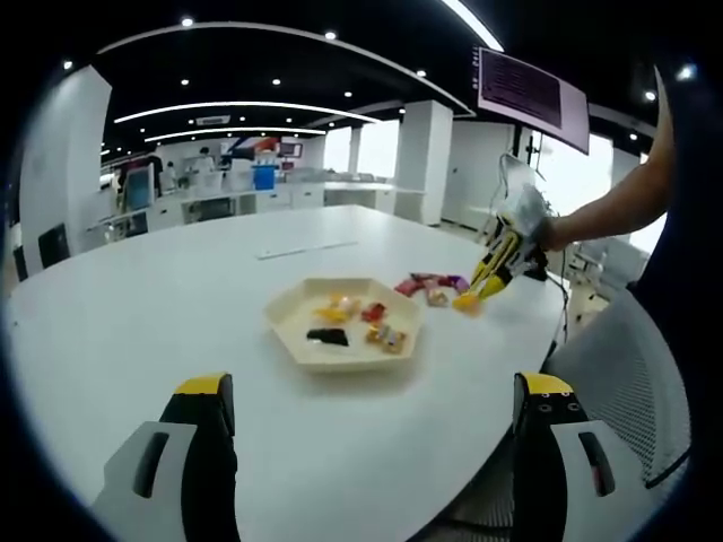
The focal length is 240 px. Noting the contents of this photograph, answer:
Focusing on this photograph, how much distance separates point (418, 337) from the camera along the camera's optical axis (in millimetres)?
335

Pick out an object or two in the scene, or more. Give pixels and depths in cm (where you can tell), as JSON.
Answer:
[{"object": "tray", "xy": [285, 329]}, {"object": "yellow snack", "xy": [468, 299], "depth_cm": 40.0}]

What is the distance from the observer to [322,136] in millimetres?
5328

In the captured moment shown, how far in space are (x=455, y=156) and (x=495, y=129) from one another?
1.131 meters

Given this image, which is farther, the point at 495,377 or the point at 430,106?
the point at 430,106

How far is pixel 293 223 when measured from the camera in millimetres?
898

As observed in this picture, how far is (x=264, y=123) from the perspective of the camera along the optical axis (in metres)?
5.080

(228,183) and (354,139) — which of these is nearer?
(228,183)

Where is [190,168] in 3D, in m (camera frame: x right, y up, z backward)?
(-4.631, 2.732, -4.352)

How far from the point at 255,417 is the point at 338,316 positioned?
0.176 m

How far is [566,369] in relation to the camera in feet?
0.795

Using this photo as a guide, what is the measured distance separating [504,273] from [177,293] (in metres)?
0.602

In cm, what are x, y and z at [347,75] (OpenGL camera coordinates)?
(-40.9, 343.9, -301.4)

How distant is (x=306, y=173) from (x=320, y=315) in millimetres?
4052

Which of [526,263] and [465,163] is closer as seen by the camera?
[526,263]

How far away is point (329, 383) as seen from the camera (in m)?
0.242

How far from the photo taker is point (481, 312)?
0.409 meters

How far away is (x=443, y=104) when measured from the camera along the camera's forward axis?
3.605 m
